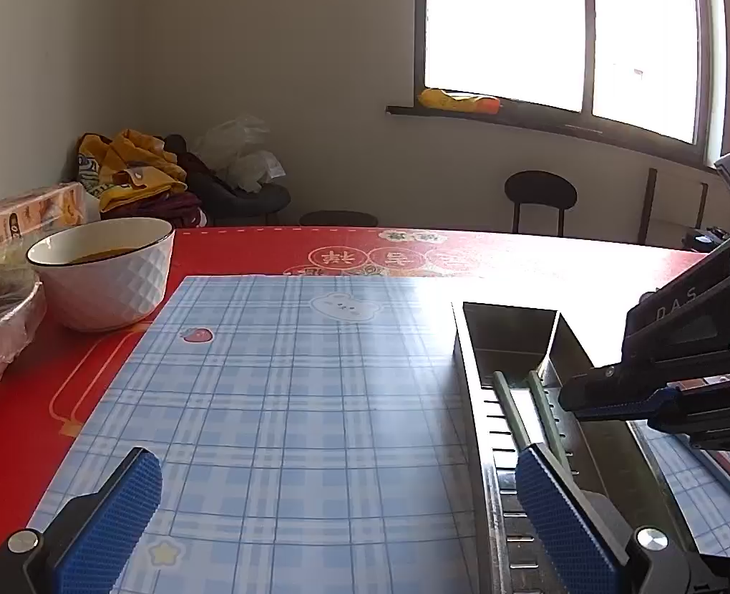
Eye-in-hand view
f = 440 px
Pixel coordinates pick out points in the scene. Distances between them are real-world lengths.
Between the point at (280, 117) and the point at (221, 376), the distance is 112.3 cm.
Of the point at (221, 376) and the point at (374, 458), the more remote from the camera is the point at (221, 376).
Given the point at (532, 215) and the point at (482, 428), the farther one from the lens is the point at (532, 215).
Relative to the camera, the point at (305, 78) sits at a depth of 120.3 cm.
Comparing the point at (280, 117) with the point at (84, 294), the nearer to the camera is the point at (84, 294).
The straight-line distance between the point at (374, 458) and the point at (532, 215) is 132.3 cm.
